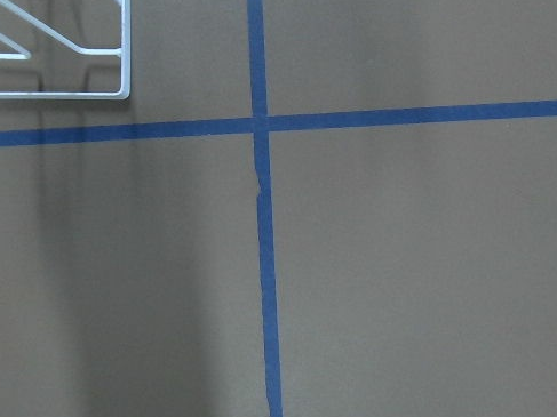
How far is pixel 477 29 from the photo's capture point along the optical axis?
0.34m

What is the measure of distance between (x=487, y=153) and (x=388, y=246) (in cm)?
8.7

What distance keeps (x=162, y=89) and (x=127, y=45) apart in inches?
1.41

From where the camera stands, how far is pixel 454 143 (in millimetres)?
341

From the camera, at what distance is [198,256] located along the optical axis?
1.129 ft

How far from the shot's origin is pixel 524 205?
342 mm

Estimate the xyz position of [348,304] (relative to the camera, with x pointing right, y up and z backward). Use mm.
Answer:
(45, -63, -345)

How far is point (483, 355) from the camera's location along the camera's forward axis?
1.132ft

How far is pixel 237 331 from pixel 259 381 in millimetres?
36

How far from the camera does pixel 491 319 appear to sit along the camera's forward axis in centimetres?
34.4

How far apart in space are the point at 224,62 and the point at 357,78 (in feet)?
0.28

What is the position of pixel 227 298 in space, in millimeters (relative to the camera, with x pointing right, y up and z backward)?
(-34, -59, -345)

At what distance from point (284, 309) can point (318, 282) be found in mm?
28

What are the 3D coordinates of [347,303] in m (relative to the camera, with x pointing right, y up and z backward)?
(0.045, -0.062, -0.345)

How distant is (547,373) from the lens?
345 mm

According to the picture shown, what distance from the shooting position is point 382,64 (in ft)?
1.11

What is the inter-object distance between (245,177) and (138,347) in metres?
0.13

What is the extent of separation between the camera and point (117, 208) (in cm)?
34.3
